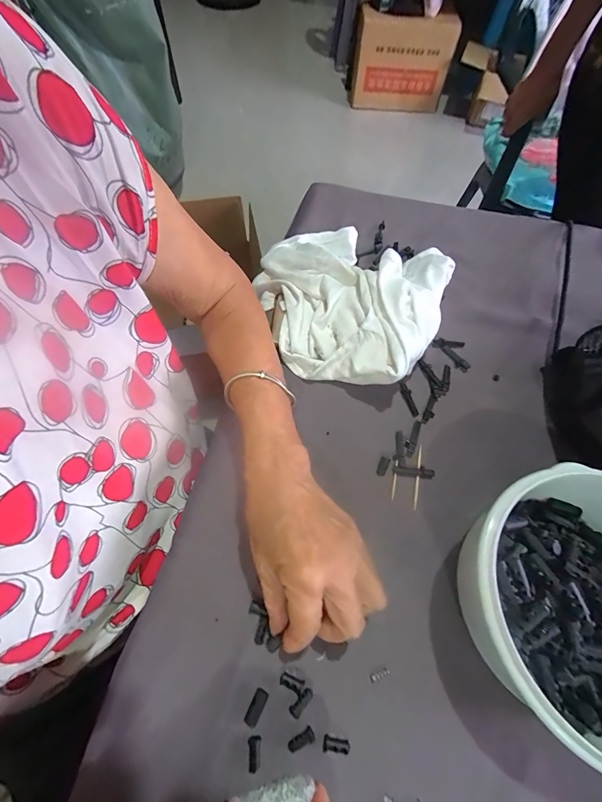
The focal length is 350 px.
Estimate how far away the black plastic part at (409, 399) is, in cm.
35.3
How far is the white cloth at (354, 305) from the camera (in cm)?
38.9
